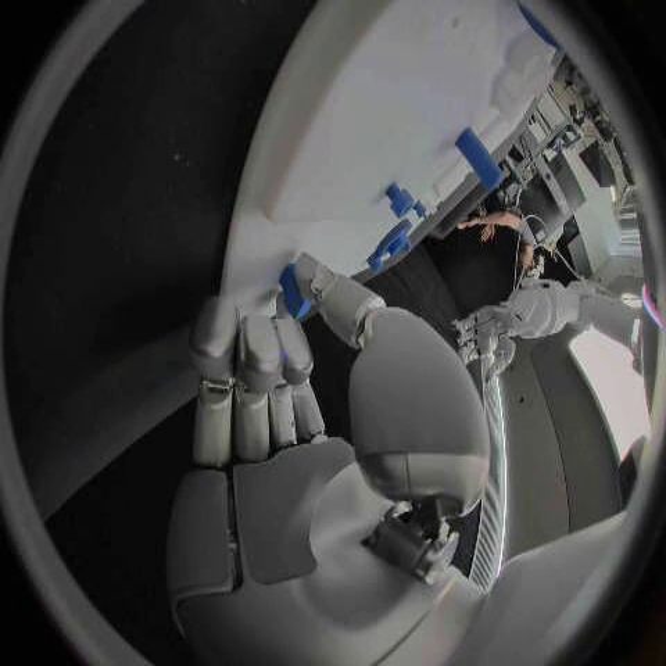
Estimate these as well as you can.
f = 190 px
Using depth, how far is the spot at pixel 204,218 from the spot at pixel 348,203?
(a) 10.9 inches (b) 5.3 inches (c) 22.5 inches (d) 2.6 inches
d

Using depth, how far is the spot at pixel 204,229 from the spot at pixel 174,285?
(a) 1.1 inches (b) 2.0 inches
a

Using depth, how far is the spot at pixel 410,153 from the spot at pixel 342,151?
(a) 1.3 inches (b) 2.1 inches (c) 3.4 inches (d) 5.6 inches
b

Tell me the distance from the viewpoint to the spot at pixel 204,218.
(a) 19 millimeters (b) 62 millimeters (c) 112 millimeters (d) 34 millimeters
b

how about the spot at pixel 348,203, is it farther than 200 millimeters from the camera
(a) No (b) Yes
a

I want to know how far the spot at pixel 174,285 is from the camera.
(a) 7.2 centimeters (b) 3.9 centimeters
a

